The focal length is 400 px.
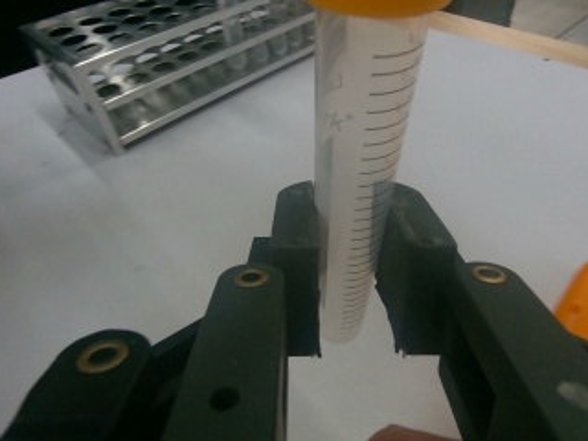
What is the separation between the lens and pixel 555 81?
1.096 feet

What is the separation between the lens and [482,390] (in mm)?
64

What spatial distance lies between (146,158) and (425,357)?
240 millimetres

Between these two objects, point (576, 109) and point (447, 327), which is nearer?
point (447, 327)

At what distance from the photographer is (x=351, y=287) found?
0.096 metres

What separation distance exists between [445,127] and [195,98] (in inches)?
8.03

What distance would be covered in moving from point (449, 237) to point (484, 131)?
25.5cm

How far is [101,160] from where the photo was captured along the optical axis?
312mm

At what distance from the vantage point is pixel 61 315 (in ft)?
0.719

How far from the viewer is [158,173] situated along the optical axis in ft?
0.967

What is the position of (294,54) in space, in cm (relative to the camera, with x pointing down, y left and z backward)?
(-16.0, -0.1, -38.3)

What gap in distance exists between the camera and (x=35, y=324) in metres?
0.217

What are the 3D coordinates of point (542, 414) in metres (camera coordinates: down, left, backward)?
(0.022, -0.029, -0.044)

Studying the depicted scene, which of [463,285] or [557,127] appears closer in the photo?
[463,285]

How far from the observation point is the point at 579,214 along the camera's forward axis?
0.230 meters

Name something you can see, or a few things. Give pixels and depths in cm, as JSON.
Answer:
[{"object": "orange-capped tube", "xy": [366, 184], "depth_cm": 7.5}]

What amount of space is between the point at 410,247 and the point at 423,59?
0.362 metres

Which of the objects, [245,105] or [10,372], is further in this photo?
[245,105]
